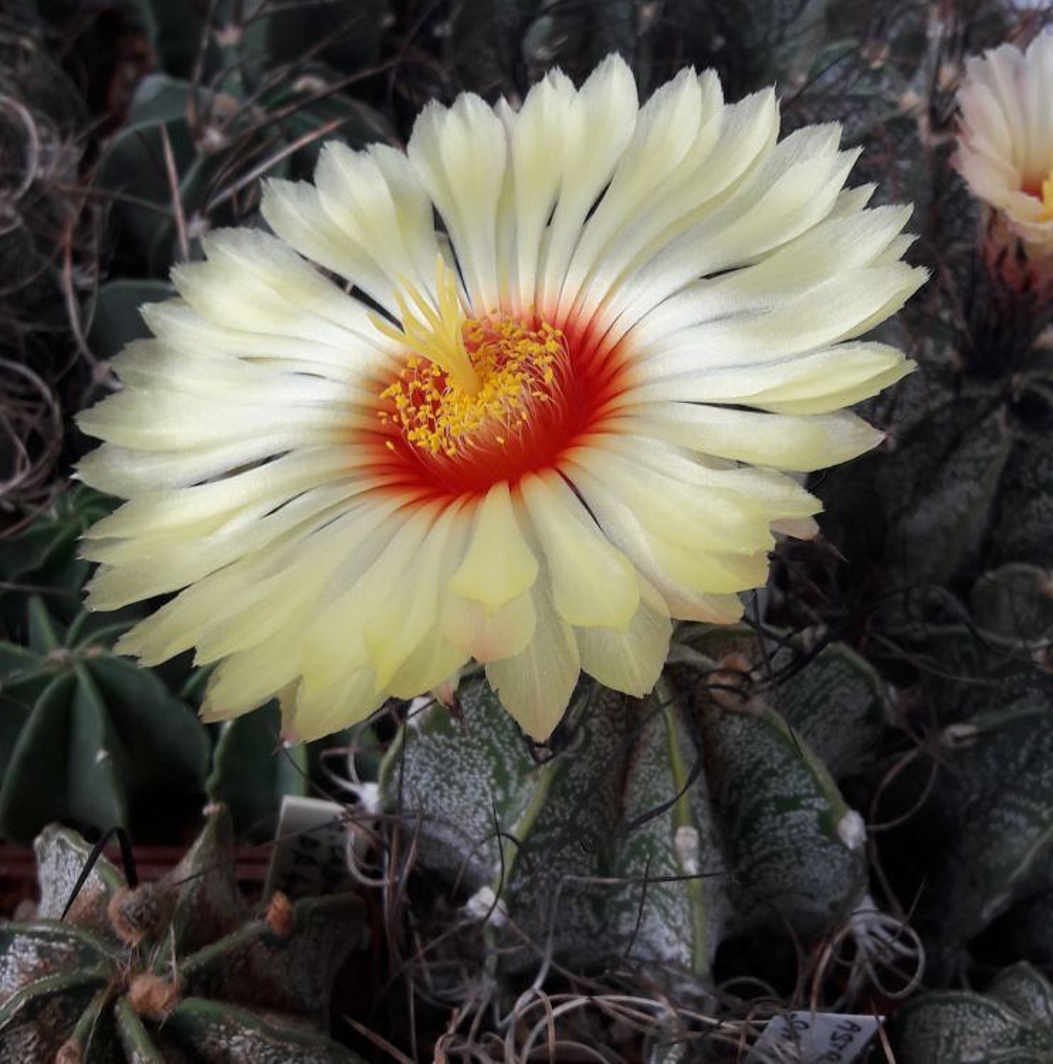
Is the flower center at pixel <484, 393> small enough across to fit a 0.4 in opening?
No
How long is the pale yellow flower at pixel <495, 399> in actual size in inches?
3.1
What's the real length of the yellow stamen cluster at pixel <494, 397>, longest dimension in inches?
0.7
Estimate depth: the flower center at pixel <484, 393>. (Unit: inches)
7.2
